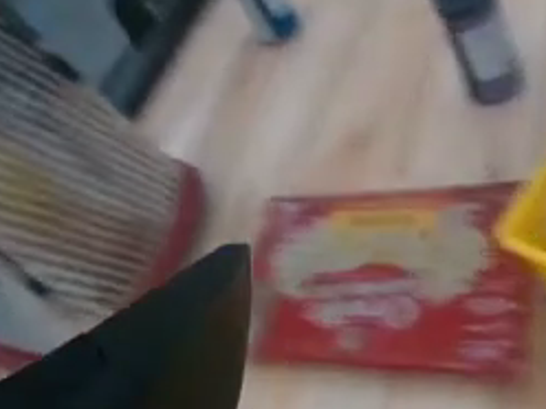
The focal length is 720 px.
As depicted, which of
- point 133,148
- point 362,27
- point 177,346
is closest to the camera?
point 177,346

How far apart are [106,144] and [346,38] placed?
0.684 ft

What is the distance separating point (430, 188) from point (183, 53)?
30.3cm

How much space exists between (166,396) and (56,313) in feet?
1.102

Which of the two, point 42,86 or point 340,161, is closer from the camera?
point 42,86

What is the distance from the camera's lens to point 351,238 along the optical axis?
1.251ft

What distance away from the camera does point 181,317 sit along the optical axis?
8.0 cm

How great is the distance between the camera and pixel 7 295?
14.97 inches

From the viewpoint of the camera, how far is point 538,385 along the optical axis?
0.300 m

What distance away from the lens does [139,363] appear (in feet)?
0.229

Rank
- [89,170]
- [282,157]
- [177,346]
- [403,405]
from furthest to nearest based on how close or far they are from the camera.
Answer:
[282,157] → [89,170] → [403,405] → [177,346]

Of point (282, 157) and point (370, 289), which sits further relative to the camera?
point (282, 157)

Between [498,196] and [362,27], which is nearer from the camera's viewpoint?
[498,196]

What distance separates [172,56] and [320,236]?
0.969 ft

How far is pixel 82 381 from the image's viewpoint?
67mm

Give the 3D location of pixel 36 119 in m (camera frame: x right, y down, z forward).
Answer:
(-0.118, -0.043, 0.370)

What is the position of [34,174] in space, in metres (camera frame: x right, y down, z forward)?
(-0.118, -0.015, 0.369)

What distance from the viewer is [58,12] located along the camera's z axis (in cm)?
309.3

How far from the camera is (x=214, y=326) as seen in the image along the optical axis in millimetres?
85

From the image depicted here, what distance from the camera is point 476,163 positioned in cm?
39.2

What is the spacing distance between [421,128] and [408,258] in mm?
106

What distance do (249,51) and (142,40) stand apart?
15.4 cm

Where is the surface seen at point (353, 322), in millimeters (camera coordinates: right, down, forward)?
(39, 56, 346)
